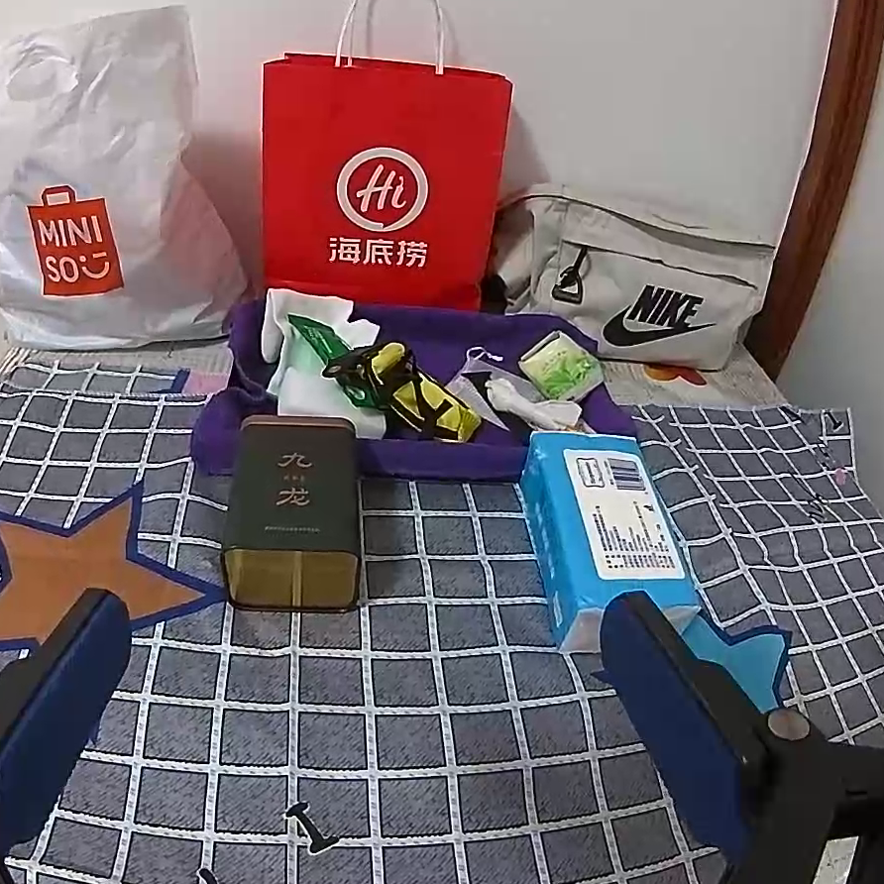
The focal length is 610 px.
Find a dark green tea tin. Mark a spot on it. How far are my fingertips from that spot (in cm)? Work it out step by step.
Where the fingertips would meet: pixel (364, 586), depth: about 13.1 cm
Dark green tea tin: pixel (289, 513), depth: about 35.2 cm
Ahead = object depth - fingertip depth = 35.2 - 13.1 = 22.1 cm
Right of the fingertips: about -4.4 cm
Down from the fingertips: about 1.5 cm
Distance = sqrt(ahead^2 + right^2 + down^2) = sqrt(22.1^2 + (-4.4)^2 + 1.5^2) = 22.6 cm
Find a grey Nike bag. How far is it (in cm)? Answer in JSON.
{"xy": [644, 294], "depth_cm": 59.4}
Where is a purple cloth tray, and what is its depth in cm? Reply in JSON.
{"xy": [515, 334], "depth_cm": 61.8}
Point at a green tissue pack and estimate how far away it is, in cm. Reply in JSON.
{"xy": [560, 367], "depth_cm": 54.5}
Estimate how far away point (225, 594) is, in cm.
37.2
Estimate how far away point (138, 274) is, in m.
0.499
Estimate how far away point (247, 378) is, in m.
0.500
